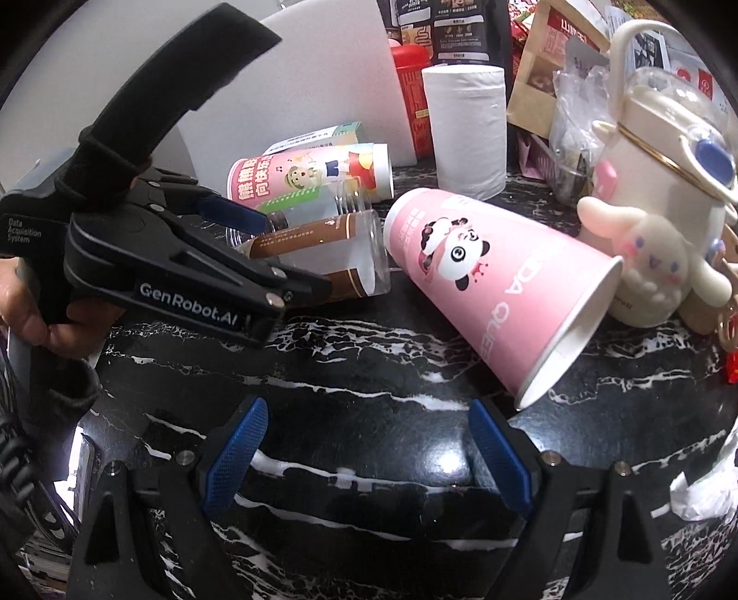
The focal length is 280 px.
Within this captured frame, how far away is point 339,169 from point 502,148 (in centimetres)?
15.8

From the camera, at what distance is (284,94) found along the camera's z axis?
0.255 metres

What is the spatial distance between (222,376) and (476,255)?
0.664 feet

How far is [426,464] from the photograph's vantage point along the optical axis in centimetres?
13.8

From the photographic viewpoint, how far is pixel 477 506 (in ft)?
0.385

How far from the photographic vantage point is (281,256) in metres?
0.177

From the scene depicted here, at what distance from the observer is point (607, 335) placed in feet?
0.474

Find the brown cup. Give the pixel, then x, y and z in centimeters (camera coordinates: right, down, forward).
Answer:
[322,258], at (-2.8, -3.8, 17.2)

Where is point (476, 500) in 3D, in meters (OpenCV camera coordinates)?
(0.058, 0.095, 0.119)

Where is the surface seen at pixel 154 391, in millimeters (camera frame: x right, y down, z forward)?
(-211, 72, 216)

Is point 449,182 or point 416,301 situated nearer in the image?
point 416,301

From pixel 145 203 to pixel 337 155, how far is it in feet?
0.645

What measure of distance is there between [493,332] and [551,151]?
0.769ft

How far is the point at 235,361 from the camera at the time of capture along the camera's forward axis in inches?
8.31

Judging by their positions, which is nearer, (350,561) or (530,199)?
(350,561)

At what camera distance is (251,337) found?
0.101 metres

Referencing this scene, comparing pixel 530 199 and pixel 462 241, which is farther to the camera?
pixel 530 199

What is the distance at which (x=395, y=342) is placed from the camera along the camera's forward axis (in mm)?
187
